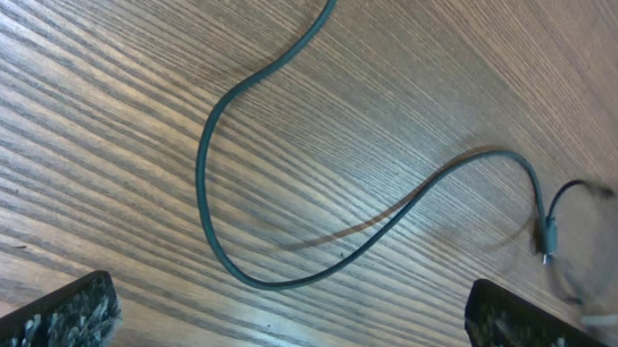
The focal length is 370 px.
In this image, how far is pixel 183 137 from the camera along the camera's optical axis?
17.8 centimetres

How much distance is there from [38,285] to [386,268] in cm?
20.6

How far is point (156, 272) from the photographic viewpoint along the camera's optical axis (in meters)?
0.190

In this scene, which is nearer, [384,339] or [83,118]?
[83,118]

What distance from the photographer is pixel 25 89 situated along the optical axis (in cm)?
14.4

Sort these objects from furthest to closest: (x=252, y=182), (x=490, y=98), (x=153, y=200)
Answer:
(x=490, y=98), (x=252, y=182), (x=153, y=200)

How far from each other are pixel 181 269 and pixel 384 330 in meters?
0.166

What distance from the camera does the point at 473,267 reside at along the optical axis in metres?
0.311

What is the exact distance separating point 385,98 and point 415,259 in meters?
0.124

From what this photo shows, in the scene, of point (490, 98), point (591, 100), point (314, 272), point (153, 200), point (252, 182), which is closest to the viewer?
point (153, 200)

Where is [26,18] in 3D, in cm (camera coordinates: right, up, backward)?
(-11.2, 6.1, -13.9)

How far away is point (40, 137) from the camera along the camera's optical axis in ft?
0.496

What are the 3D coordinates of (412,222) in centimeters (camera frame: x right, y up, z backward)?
(7.4, -3.5, -26.5)

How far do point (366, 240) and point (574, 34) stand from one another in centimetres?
23.8

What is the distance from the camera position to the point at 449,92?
0.820 feet

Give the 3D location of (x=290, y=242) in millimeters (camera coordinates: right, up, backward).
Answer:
(-11, -41, -223)

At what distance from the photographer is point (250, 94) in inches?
7.41

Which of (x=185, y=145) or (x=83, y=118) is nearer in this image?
(x=83, y=118)

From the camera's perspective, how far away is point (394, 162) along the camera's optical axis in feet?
0.799

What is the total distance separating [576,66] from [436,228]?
183 millimetres

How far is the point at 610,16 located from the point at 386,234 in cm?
27.0

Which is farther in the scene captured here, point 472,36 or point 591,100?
point 591,100

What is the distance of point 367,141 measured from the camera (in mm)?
230
